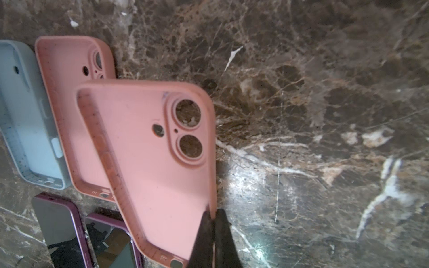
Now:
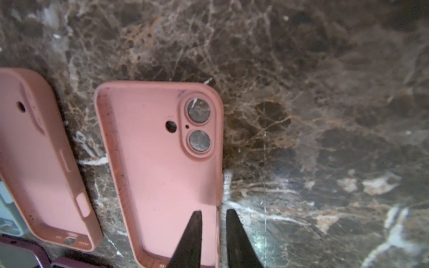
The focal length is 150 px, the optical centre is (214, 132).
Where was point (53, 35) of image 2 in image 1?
[121, 12]
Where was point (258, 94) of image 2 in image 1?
[279, 59]
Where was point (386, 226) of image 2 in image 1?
[382, 177]
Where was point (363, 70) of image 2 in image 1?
[362, 38]
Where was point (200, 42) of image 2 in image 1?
[236, 17]
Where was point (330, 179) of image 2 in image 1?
[335, 132]
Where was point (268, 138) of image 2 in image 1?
[285, 97]
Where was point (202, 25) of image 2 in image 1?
[239, 4]
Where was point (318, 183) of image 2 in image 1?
[325, 136]
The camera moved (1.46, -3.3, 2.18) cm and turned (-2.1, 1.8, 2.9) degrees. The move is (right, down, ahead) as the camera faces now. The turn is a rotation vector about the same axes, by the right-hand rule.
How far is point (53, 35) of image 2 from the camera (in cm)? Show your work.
Same point in image 1: (121, 12)
Lens distortion: small, but non-square pixels can throw off triangulation
Depth ≈ 8.7 cm
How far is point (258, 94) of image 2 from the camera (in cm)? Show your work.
Same point in image 1: (279, 59)
Lens distortion: small, but non-square pixels can throw off triangulation
Depth ≈ 7.8 cm
